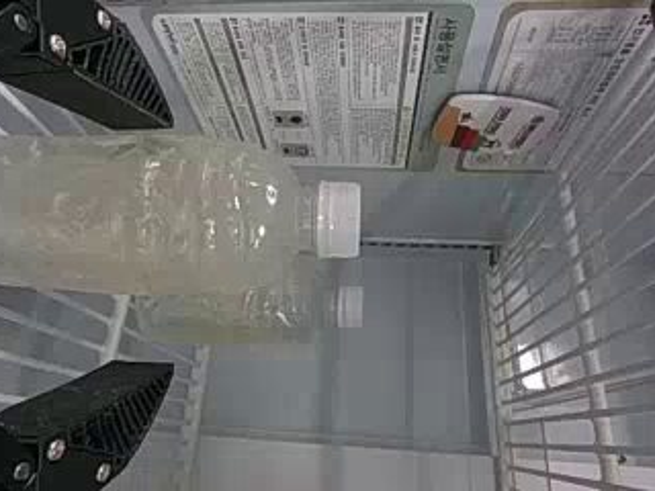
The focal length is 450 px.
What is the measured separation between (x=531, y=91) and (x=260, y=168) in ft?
0.571

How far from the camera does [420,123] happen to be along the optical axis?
28.1 centimetres

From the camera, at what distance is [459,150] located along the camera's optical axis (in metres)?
0.298

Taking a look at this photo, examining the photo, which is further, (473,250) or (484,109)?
(473,250)

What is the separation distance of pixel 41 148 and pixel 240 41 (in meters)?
0.111

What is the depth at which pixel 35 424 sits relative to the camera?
0.401 ft

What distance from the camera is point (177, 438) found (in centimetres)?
39.1

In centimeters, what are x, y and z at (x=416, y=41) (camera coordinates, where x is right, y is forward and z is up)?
(4.5, 22.4, 10.4)

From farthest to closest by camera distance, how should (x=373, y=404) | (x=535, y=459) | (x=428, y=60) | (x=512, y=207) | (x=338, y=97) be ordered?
1. (x=373, y=404)
2. (x=512, y=207)
3. (x=535, y=459)
4. (x=338, y=97)
5. (x=428, y=60)

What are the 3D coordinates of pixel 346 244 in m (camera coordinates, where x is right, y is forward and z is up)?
(0.007, 0.171, 0.000)

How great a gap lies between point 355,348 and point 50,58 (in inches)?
14.64

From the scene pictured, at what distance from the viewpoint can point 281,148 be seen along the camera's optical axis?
0.316 m

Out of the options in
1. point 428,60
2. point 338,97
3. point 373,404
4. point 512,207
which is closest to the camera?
point 428,60

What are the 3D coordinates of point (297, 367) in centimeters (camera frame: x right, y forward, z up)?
(-2.9, 43.6, -11.9)

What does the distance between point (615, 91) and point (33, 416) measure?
0.920ft

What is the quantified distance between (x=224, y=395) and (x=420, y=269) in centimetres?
23.3

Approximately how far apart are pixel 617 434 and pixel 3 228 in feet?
1.543

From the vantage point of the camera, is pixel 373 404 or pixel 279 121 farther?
pixel 373 404

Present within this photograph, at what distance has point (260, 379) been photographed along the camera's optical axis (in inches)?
17.01

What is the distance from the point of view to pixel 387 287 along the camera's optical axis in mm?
461

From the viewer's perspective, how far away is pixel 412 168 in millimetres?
327

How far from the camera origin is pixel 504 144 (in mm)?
284

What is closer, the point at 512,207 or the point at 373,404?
the point at 512,207
